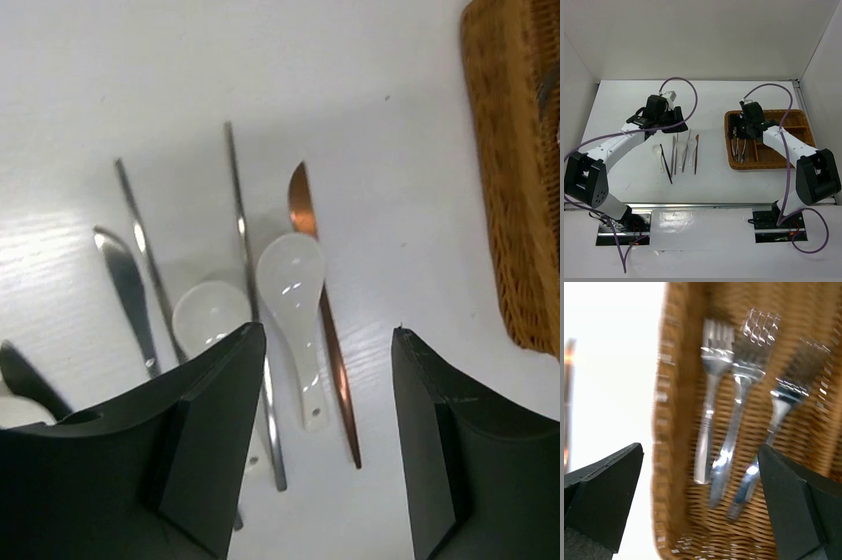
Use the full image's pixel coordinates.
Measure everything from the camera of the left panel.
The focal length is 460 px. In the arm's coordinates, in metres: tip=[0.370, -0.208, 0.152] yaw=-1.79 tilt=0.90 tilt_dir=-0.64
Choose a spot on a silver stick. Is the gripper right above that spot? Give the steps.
Silver stick: pixel (247, 263)
Where the gripper would land: (237, 297)
Error right in the picture ≈ 0.011 m
Error up in the picture ≈ 0.019 m
Picture right, in the arm's axes = (cos(yaw), sin(yaw)) = (cos(-1.79), sin(-1.79)) = (-0.217, -0.976)
Picture up, in the arm's axes = (-sin(yaw), cos(yaw)) = (0.976, -0.217)
Move = error right × picture right + error up × picture up = 0.011 × (-0.217, -0.976) + 0.019 × (0.976, -0.217) = (0.016, -0.015) m
Goal = tip + move = (0.370, -0.208) + (0.016, -0.015) = (0.386, -0.223) m
Length of the move = √(0.016² + (-0.015)²) = 0.022 m
Lined up (within 0.02 m)? 0.022 ≥ 0.02, so no
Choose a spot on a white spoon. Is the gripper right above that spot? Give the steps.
White spoon: pixel (292, 281)
Where the gripper would land: (237, 297)
Error right in the picture ≈ 0.034 m
Error up in the picture ≈ 0.009 m
Picture right, in the arm's axes = (cos(yaw), sin(yaw)) = (cos(-1.79), sin(-1.79)) = (-0.217, -0.976)
Picture up, in the arm's axes = (-sin(yaw), cos(yaw)) = (0.976, -0.217)
Move = error right × picture right + error up × picture up = 0.034 × (-0.217, -0.976) + 0.009 × (0.976, -0.217) = (0.001, -0.035) m
Goal = tip + move = (0.370, -0.208) + (0.001, -0.035) = (0.371, -0.243) m
Length of the move = √(0.001² + (-0.035)²) = 0.035 m
Lined up (within 0.02 m)? 0.035 ≥ 0.02, so no
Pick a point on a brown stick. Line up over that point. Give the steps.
Brown stick: pixel (335, 351)
Where the gripper would land: (237, 297)
Error right in the picture ≈ 0.070 m
Error up in the picture ≈ -0.041 m
Picture right, in the arm's axes = (cos(yaw), sin(yaw)) = (cos(-1.79), sin(-1.79)) = (-0.217, -0.976)
Picture up, in the arm's axes = (-sin(yaw), cos(yaw)) = (0.976, -0.217)
Move = error right × picture right + error up × picture up = 0.070 × (-0.217, -0.976) + (-0.041) × (0.976, -0.217) = (-0.055, -0.059) m
Goal = tip + move = (0.370, -0.208) + (-0.055, -0.059) = (0.315, -0.267) m
Length of the move = √((-0.055)² + (-0.059)²) = 0.081 m
Lined up already (within 0.02 m)? 0.081 ≥ 0.02, so no
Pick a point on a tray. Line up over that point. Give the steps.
Tray: pixel (518, 210)
Where the gripper would land: (237, 297)
Error right in the picture ≈ 0.187 m
Error up in the picture ≈ 0.054 m
Picture right, in the arm's axes = (cos(yaw), sin(yaw)) = (cos(-1.79), sin(-1.79)) = (-0.217, -0.976)
Picture up, in the arm's axes = (-sin(yaw), cos(yaw)) = (0.976, -0.217)
Move = error right × picture right + error up × picture up = 0.187 × (-0.217, -0.976) + 0.054 × (0.976, -0.217) = (0.012, -0.194) m
Goal = tip + move = (0.370, -0.208) + (0.012, -0.194) = (0.382, -0.402) m
Length of the move = √(0.012² + (-0.194)²) = 0.194 m
Lined up already (within 0.02 m)? 0.194 ≥ 0.02, so no
